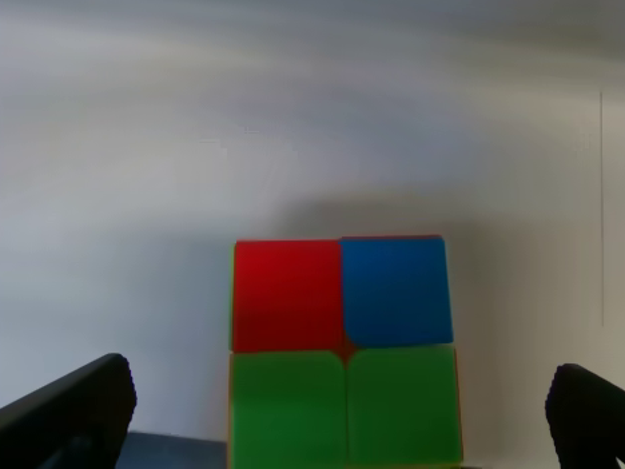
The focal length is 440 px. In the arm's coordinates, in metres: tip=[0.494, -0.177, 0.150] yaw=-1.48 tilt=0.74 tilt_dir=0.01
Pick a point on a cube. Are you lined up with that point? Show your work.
Cube: at (343, 349)
Where the gripper would land if lowered straight down: (342, 366)
Error right in the picture ≈ 0.000 m
Error up in the picture ≈ 0.004 m
Picture right, in the arm's axes = (cos(yaw), sin(yaw)) = (cos(-1.48), sin(-1.48)) = (0.091, -0.996)
Picture up, in the arm's axes = (-sin(yaw), cos(yaw)) = (0.996, 0.091)
Move = error right * picture right + error up * picture up = 0.000 * (0.091, -0.996) + 0.004 * (0.996, 0.091) = (0.004, 0.000) m
Target = tip + move = (0.494, -0.177) + (0.004, 0.000) = (0.498, -0.177) m
Distance to move = sqrt(0.004^2 + 0.000^2) = 0.004 m
Lined up (within 0.02 m)? 0.004 < 0.02, so yes
